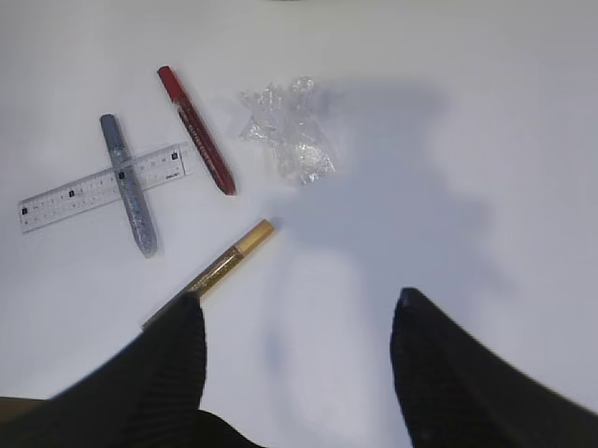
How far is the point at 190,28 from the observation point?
413mm

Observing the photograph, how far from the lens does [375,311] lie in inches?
13.76

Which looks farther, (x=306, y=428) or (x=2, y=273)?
(x=2, y=273)

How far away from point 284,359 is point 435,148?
0.20m

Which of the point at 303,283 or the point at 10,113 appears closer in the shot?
the point at 303,283

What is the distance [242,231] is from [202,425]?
150mm

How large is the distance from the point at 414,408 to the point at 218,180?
0.29 meters

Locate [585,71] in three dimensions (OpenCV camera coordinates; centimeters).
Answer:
(22.1, -10.5, 36.0)

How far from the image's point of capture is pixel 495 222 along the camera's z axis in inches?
13.75

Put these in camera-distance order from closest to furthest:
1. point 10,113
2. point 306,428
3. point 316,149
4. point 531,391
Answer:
point 531,391 → point 306,428 → point 316,149 → point 10,113

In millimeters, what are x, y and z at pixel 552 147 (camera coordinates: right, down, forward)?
(192, -45, 353)

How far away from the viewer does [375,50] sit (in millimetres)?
386

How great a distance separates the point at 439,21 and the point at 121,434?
0.39 metres

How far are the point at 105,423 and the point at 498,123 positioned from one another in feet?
1.18

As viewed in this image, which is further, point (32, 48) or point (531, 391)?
point (32, 48)

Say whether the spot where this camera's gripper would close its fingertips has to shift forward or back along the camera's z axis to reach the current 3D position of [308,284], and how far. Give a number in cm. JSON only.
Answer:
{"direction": "forward", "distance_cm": 23.8}

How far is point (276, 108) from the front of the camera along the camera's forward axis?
15.27 inches

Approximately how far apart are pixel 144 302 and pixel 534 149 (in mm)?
331

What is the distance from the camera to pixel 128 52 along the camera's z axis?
1.368 feet

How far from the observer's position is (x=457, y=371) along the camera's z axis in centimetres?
8.0

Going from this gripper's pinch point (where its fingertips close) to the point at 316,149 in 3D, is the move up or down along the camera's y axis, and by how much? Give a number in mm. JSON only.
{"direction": "up", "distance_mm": 72}

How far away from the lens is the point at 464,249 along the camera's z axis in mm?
349

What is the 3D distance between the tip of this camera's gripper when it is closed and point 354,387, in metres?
0.25

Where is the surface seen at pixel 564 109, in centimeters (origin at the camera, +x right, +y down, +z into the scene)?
(20.3, -7.5, 35.7)

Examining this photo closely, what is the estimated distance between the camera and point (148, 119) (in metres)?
0.40

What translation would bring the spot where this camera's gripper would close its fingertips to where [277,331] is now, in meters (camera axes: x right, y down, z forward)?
(-0.018, 0.072, 0.236)

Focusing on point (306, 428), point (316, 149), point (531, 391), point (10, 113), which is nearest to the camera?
point (531, 391)
